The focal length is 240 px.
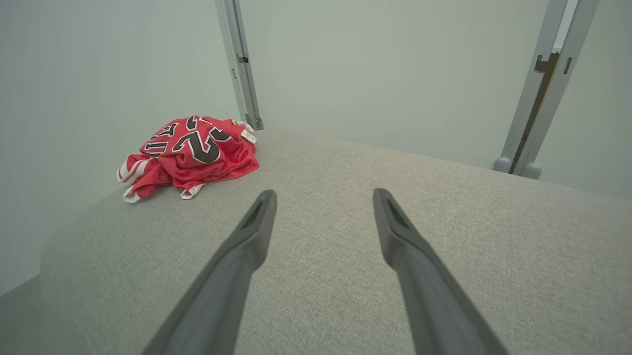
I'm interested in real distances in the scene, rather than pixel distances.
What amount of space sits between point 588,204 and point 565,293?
0.179 m

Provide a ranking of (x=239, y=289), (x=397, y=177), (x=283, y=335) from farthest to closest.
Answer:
(x=397, y=177) → (x=283, y=335) → (x=239, y=289)

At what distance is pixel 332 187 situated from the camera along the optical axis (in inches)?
13.68

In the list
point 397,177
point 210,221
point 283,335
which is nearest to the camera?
point 283,335

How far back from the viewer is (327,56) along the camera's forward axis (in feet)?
2.698

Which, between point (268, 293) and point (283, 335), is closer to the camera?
point (283, 335)

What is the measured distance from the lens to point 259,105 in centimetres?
110.4

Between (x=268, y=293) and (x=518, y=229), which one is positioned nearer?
(x=268, y=293)

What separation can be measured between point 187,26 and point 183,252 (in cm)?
78.8

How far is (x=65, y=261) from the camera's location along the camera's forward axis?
301 mm

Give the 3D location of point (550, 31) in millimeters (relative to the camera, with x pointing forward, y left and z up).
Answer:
(503, -511, 316)

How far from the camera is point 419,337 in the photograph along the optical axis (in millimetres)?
62

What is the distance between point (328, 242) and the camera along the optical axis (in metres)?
0.262

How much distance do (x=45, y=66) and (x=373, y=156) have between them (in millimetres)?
774

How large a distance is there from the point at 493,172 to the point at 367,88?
52.1 centimetres

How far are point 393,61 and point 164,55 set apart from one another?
694 mm

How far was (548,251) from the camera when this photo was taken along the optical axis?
228 millimetres

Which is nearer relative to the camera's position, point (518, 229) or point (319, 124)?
point (518, 229)

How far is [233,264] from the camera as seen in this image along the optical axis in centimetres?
7.1

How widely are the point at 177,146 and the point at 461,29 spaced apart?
69.0 cm

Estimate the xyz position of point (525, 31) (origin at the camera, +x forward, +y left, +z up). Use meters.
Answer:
(0.527, -0.471, 0.328)

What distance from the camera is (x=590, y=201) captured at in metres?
0.297

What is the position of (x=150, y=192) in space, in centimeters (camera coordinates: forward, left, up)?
(37.0, 25.3, -2.4)
